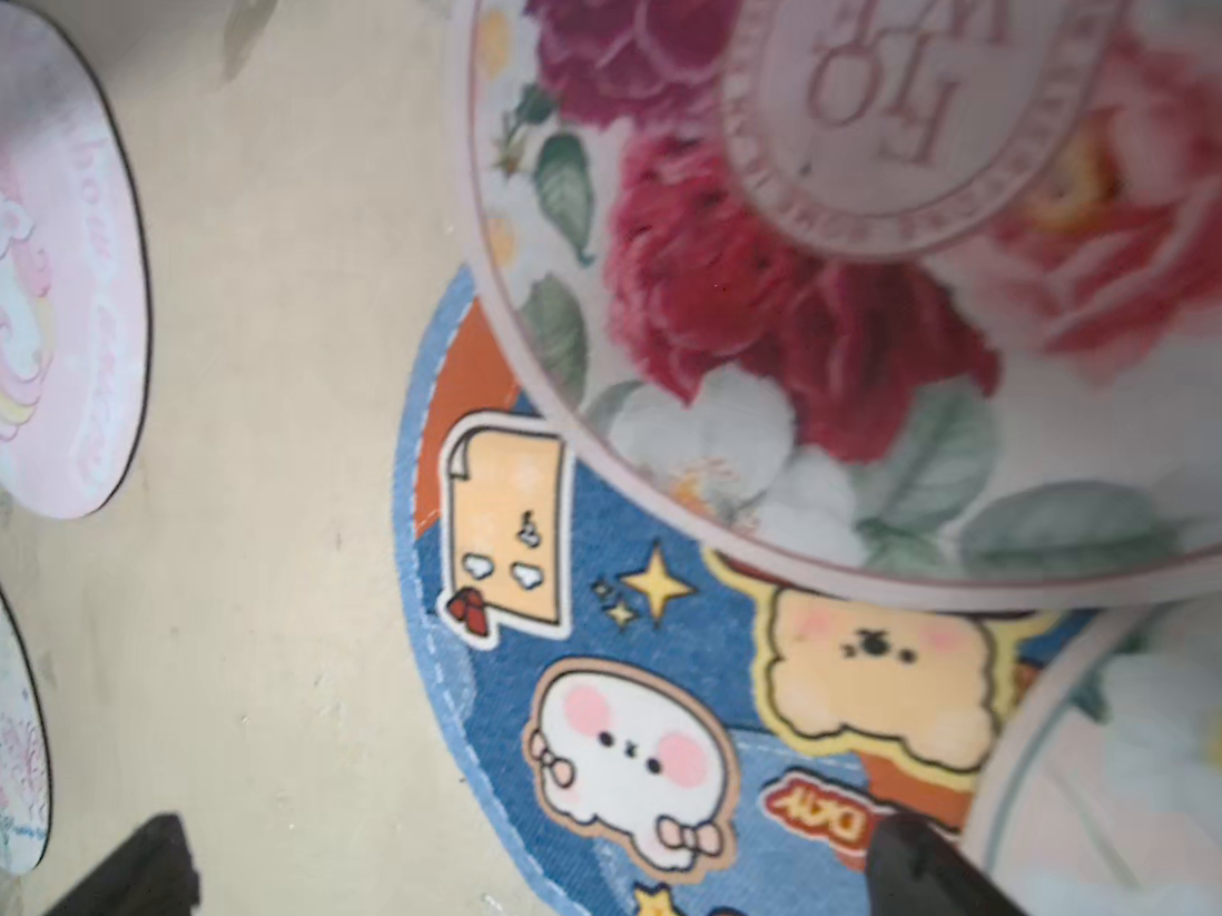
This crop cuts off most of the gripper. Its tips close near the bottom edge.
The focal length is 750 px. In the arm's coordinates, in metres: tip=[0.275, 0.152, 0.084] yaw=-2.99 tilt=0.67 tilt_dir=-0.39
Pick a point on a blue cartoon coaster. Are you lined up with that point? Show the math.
Blue cartoon coaster: pixel (633, 729)
Spot straight below the gripper: (730, 665)
Error right in the image: about -0.021 m
Error up in the image: about -0.019 m
Image right, in the arm's axes = (cos(yaw), sin(yaw)) = (cos(-2.99), sin(-2.99)) = (-0.989, -0.151)
Image up, in the arm's axes = (-sin(yaw), cos(yaw)) = (0.151, -0.989)
Move = error right * image right + error up * image up = -0.021 * (-0.989, -0.151) + (-0.019) * (0.151, -0.989) = (0.018, 0.022) m
Target = tip + move = (0.275, 0.152) + (0.018, 0.022) = (0.293, 0.174) m
Distance to move = sqrt(0.018^2 + 0.022^2) = 0.028 m
Lined up (within 0.02 m)? 0.028 >= 0.02, so no
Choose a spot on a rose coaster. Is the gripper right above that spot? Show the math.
Rose coaster: pixel (981, 161)
Spot straight below the gripper: (730, 665)
Error right in the image: about 0.038 m
Error up in the image: about 0.088 m
Image right, in the arm's axes = (cos(yaw), sin(yaw)) = (cos(-2.99), sin(-2.99)) = (-0.989, -0.151)
Image up, in the arm's axes = (-sin(yaw), cos(yaw)) = (0.151, -0.989)
Move = error right * image right + error up * image up = 0.038 * (-0.989, -0.151) + 0.088 * (0.151, -0.989) = (-0.024, -0.093) m
Target = tip + move = (0.275, 0.152) + (-0.024, -0.093) = (0.251, 0.059) m
Distance to move = sqrt((-0.024)^2 + (-0.093)^2) = 0.096 m
Lined up (within 0.02 m)? 0.096 >= 0.02, so no
